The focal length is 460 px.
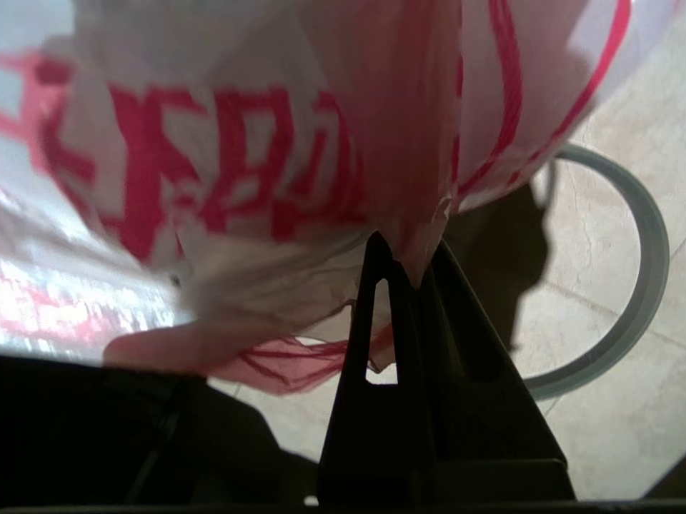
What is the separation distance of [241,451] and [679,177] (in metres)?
0.476

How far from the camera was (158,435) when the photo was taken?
388 mm

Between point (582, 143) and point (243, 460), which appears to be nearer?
point (582, 143)

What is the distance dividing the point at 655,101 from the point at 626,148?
39 mm

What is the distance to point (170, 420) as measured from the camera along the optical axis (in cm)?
40.5

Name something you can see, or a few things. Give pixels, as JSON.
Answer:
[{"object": "grey ring", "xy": [648, 285]}]

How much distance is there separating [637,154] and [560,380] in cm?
22.7

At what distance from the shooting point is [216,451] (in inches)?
17.63

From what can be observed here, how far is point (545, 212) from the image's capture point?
384 millimetres

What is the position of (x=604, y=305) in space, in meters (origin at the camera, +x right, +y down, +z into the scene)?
(0.244, 0.046, 0.416)

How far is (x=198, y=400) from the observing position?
1.555ft

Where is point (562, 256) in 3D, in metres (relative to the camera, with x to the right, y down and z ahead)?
(0.194, 0.000, 0.399)

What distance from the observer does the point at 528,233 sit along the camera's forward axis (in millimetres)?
392

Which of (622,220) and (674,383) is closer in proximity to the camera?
(622,220)

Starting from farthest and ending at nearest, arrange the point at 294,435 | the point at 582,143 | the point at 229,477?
1. the point at 294,435
2. the point at 229,477
3. the point at 582,143

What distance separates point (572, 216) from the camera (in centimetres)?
38.4

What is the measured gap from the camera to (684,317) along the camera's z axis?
1.366 feet

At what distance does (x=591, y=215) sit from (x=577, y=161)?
2.01 inches
